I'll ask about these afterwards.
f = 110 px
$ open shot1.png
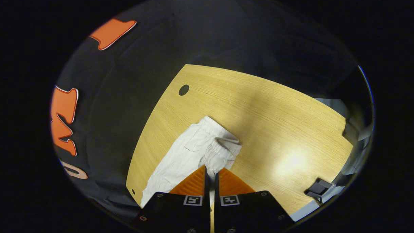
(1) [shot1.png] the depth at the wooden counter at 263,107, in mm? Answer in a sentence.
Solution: The z-distance from the camera to the wooden counter at 263,107 is 262 mm.
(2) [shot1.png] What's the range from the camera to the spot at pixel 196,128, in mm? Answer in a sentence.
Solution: From the lens, the spot at pixel 196,128 is about 314 mm away.
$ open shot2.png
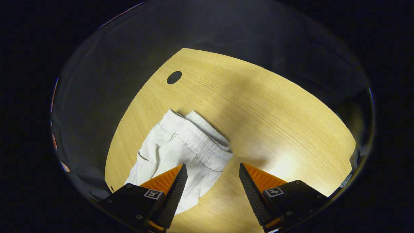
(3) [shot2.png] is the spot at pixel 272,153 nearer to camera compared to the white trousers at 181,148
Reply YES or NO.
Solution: YES
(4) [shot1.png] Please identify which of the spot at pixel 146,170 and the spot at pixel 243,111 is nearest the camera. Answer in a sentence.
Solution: Of the spot at pixel 146,170 and the spot at pixel 243,111, the one in front from the camera's view is the spot at pixel 243,111.
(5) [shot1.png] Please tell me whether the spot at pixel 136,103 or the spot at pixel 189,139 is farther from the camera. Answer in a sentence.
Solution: Ranking the spot at pixel 136,103 and the spot at pixel 189,139 by depth, the farther comes out as the spot at pixel 136,103.
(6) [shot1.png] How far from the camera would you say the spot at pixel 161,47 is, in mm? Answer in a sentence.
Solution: The spot at pixel 161,47 lies at roughly 371 mm from the camera.
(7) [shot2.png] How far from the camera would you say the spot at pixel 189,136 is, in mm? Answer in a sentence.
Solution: Along the camera's viewing axis, the spot at pixel 189,136 is 199 mm out.
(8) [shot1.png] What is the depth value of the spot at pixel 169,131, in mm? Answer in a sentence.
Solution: The distance from the camera to the spot at pixel 169,131 comes out to 394 mm.
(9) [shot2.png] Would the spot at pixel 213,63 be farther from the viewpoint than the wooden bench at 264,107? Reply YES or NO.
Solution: YES
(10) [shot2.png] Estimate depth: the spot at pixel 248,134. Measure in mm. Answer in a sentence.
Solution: The spot at pixel 248,134 sits 181 mm from the camera.
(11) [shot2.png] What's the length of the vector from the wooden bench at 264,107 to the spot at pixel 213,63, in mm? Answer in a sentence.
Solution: In the real scene, the wooden bench at 264,107 and the spot at pixel 213,63 are separated by 206 mm, point to point.
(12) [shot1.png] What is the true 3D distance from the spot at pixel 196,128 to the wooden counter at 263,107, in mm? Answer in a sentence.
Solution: As the crow flies, the spot at pixel 196,128 to the wooden counter at 263,107 is 200 mm.
